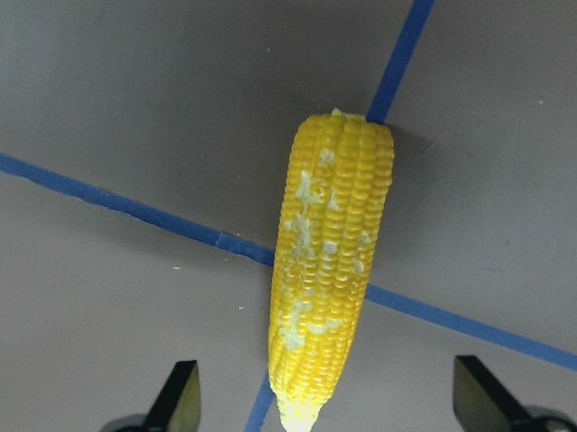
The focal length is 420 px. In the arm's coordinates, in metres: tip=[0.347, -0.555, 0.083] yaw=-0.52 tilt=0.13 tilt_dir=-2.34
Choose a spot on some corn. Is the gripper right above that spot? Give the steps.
Corn: pixel (341, 155)
Where the gripper would land: (319, 318)
Offset right in the picture ~ 0.009 m
Offset up in the picture ~ 0.078 m
Picture right, in the arm's axes = (cos(yaw), sin(yaw)) = (cos(-0.52), sin(-0.52)) = (0.868, -0.497)
Picture up, in the arm's axes = (-sin(yaw), cos(yaw)) = (0.497, 0.868)
Move = offset right * picture right + offset up * picture up = 0.009 * (0.868, -0.497) + 0.078 * (0.497, 0.868) = (0.047, 0.063) m
Goal = tip + move = (0.347, -0.555) + (0.047, 0.063) = (0.394, -0.492) m
Length of the move = sqrt(0.047**2 + 0.063**2) = 0.079 m
Lined up (within 0.02 m)? 0.079 >= 0.02, so no
